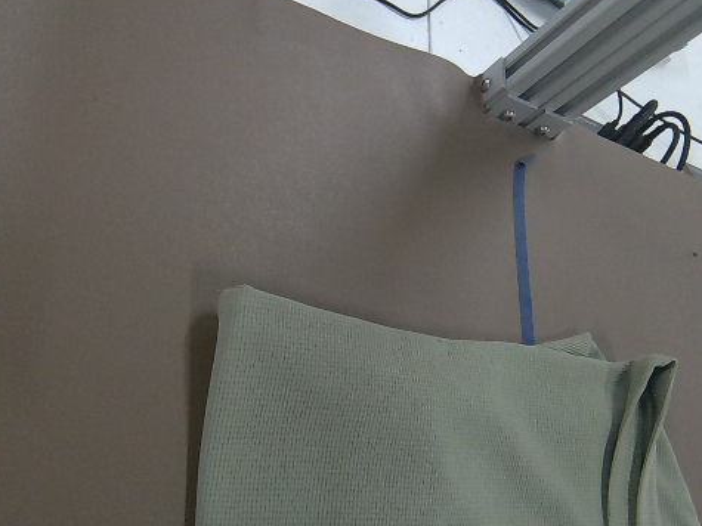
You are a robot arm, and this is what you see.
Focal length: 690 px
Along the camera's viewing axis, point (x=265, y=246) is thirty-six centimetres out.
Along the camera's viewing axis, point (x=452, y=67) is forty-nine centimetres out.
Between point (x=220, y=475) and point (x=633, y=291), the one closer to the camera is point (x=220, y=475).
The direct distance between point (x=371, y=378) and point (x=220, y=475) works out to ten centimetres.
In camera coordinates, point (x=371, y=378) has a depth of thirty-six centimetres.
